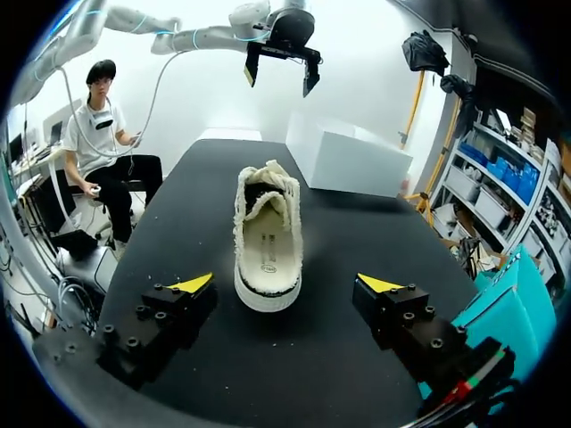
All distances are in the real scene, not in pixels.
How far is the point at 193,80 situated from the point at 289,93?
75.9 centimetres

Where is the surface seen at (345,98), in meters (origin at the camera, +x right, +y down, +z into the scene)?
(0.493, -0.949, 1.302)

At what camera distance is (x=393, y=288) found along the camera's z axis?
0.076 metres

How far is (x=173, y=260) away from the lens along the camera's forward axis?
0.211 meters

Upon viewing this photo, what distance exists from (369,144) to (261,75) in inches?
46.17

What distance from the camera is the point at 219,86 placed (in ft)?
3.634

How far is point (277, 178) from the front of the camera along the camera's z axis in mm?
275

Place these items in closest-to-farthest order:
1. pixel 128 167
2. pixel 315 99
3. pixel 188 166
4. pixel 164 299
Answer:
pixel 164 299 → pixel 188 166 → pixel 128 167 → pixel 315 99

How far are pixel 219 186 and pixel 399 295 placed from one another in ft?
1.238

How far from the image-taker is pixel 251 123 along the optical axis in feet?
4.393

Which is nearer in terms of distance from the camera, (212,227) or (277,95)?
(212,227)

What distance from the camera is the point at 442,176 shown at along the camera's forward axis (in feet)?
5.273

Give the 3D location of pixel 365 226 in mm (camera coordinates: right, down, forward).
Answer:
(158, 29, 353)

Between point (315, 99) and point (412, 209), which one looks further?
point (315, 99)

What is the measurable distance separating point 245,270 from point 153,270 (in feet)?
0.434

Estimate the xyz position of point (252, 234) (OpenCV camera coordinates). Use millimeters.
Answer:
(-44, 28, 241)

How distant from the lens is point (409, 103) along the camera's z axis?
132.7 cm

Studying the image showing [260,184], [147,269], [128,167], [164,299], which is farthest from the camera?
[128,167]

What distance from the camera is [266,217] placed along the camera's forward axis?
0.882 feet

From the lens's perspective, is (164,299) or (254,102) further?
(254,102)

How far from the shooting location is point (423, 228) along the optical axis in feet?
1.281

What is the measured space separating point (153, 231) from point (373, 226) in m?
0.406

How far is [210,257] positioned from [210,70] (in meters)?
1.432
